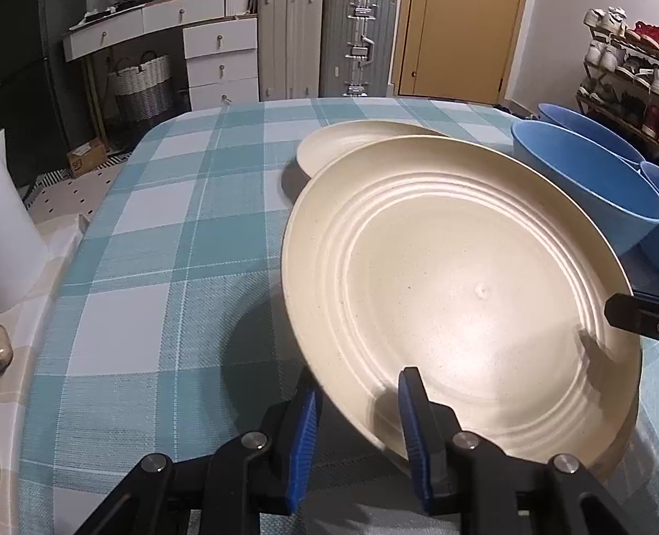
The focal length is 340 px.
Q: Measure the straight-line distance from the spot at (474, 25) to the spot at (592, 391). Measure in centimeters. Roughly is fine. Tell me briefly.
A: The real-world distance between the spot at (474, 25) and the spot at (592, 391) is approximately 312 cm.
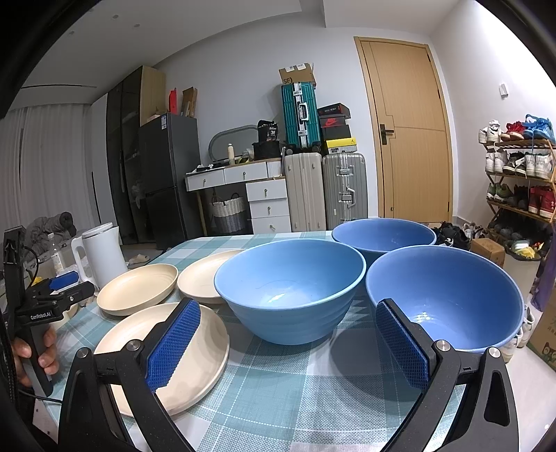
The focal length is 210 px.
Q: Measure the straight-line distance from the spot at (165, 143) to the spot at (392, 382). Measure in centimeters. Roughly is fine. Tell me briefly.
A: The real-world distance between the spot at (165, 143) and the spot at (392, 382) is approximately 251 cm.
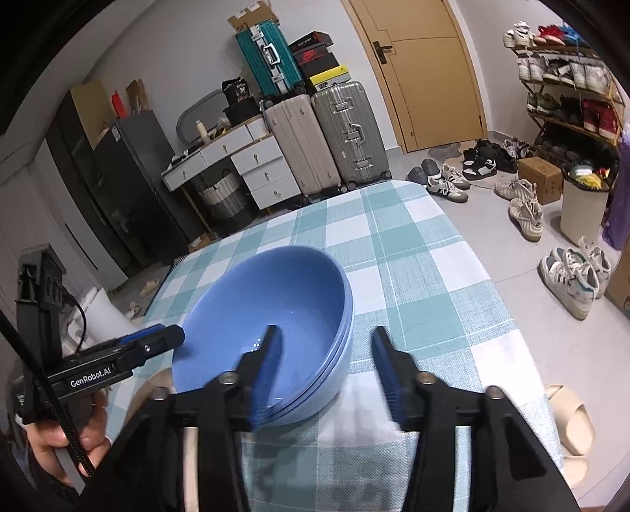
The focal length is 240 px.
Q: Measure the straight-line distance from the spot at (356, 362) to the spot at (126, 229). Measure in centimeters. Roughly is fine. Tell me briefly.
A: The real-world distance between the spot at (356, 362) and the spot at (126, 229) is approximately 284 cm.
